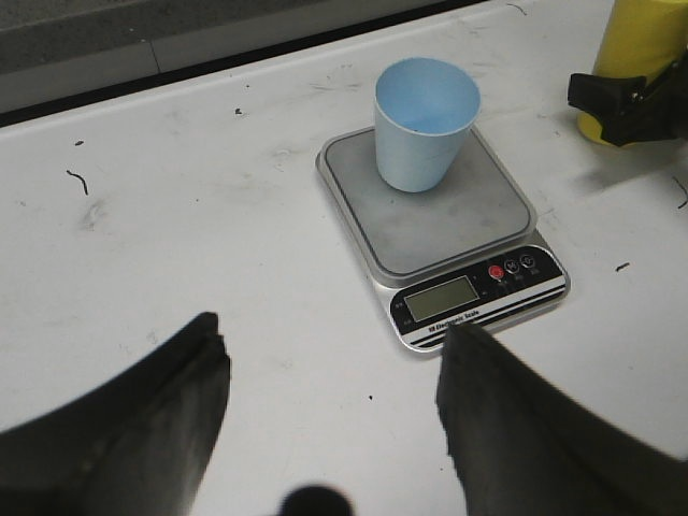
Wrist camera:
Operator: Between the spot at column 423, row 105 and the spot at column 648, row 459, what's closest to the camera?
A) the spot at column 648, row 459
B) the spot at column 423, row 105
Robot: A
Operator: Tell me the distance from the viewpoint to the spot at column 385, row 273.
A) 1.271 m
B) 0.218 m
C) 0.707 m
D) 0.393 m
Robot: D
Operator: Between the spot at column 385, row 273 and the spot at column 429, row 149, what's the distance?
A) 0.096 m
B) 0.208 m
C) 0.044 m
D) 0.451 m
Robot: A
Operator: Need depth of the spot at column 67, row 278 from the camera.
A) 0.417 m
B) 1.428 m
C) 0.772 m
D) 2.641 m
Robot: A
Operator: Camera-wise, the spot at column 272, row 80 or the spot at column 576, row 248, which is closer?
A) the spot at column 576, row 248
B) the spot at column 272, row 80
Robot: A
